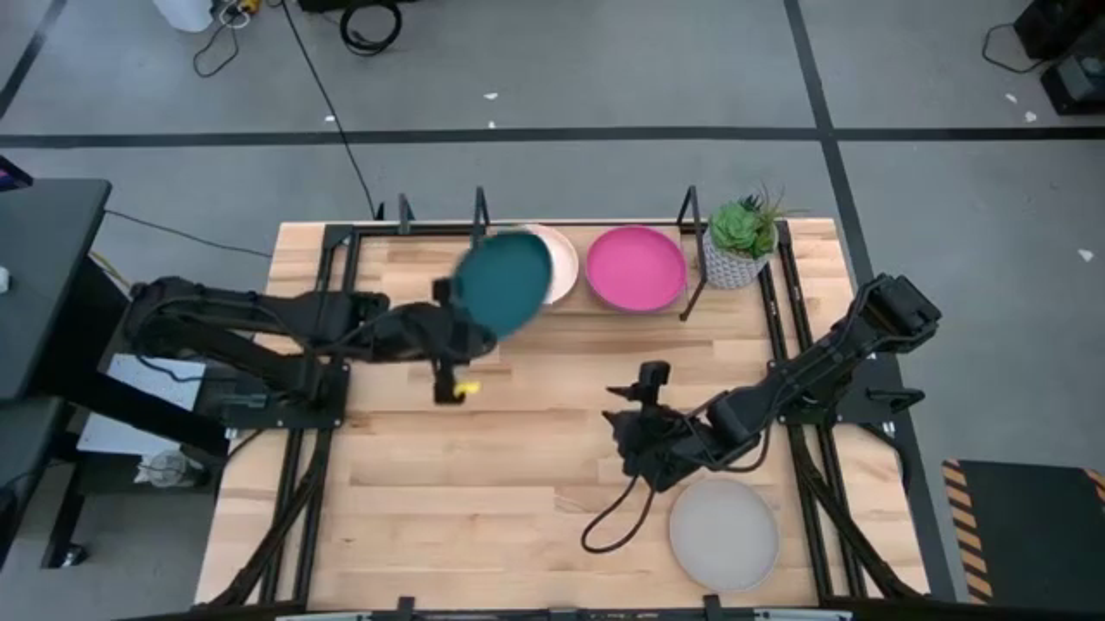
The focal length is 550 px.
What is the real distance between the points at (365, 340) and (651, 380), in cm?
41.0
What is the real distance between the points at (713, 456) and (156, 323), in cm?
71.5
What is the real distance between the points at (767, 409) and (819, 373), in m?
0.08
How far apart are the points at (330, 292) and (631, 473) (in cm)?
50.6
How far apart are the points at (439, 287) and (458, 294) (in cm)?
3.5
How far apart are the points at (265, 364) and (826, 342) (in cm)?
80.0
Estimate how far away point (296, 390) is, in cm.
88.2
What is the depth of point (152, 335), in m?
0.67
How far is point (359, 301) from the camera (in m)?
0.69
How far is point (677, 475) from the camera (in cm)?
69.9
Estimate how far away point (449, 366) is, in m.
0.78
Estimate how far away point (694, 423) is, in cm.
74.1
